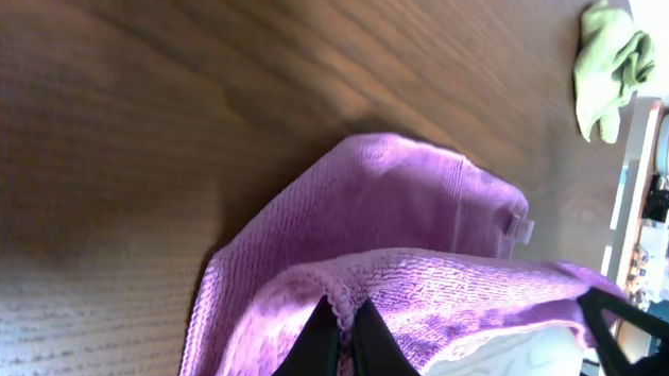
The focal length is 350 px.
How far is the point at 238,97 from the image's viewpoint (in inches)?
5.11

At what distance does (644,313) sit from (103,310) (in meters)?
0.310

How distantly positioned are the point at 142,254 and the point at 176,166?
3.2 centimetres

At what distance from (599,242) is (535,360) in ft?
1.074

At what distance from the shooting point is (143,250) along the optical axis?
11.6 centimetres

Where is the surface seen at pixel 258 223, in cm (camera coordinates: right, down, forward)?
(-3.1, 1.4, 14.0)

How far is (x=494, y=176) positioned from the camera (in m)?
0.268

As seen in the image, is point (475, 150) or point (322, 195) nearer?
point (322, 195)

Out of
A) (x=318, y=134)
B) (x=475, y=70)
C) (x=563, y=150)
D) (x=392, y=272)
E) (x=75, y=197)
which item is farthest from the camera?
(x=563, y=150)

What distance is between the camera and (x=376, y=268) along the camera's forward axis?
119mm

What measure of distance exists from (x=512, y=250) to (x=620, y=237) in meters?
0.819

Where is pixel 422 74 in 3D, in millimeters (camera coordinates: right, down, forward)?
(52, -67, 202)

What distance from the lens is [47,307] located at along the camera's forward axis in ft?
0.333

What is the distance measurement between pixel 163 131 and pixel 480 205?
0.224m

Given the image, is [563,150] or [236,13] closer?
[236,13]

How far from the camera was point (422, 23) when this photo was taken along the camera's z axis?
0.195 meters

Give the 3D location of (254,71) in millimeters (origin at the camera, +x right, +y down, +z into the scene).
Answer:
(-31, -45, 132)

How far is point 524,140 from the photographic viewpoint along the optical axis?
0.321m

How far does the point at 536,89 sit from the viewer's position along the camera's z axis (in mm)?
325

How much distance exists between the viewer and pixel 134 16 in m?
0.104

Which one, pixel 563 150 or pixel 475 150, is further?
pixel 563 150

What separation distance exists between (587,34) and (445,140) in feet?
0.976

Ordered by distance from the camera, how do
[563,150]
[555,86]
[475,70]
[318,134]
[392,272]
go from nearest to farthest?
[392,272]
[318,134]
[475,70]
[555,86]
[563,150]
